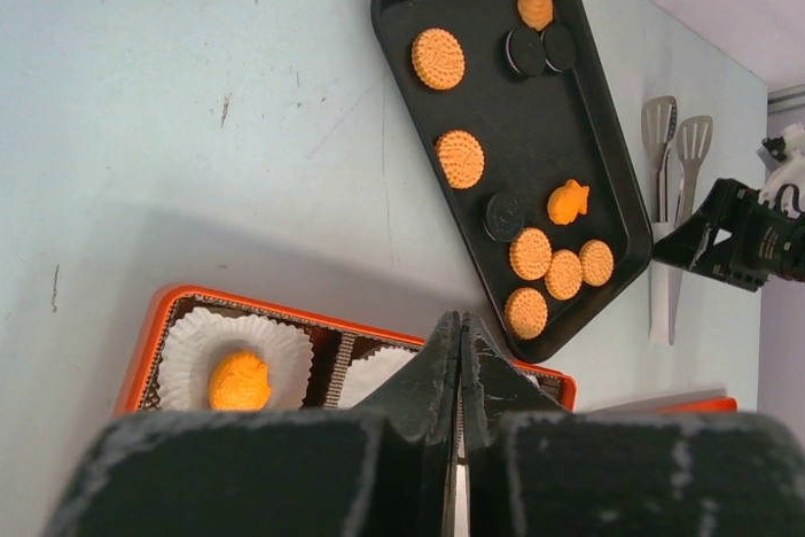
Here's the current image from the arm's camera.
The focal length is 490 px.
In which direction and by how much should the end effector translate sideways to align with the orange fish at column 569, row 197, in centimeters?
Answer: 10.3 cm to the right
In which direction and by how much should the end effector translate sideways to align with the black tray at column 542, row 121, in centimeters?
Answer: 7.8 cm to the right
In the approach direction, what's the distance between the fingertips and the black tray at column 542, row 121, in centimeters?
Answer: About 33.2 cm
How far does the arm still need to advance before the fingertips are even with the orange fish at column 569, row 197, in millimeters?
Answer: About 273 mm
